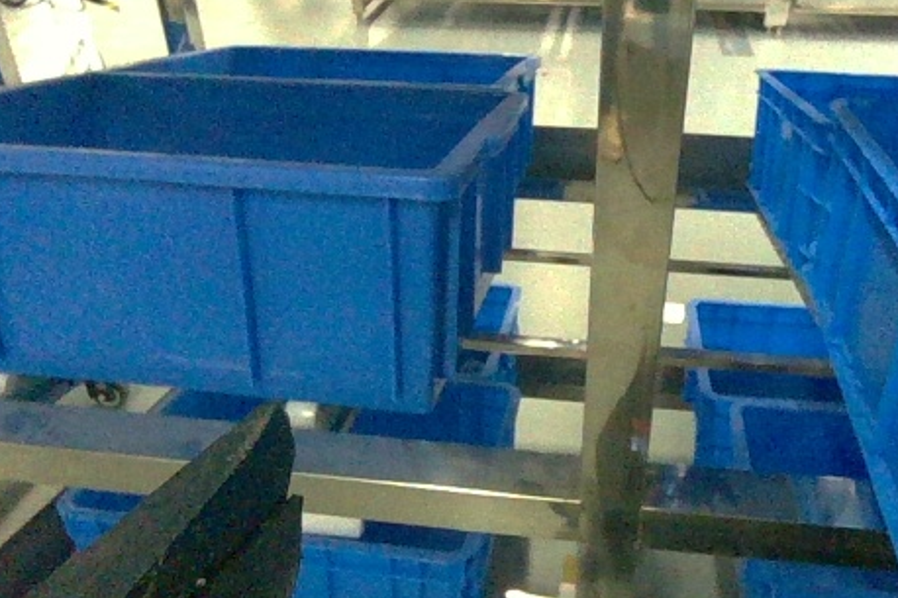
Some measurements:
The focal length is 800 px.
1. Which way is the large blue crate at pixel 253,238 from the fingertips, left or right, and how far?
left 195 mm
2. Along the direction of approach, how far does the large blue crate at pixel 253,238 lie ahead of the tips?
357 mm
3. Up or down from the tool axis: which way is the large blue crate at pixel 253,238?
down
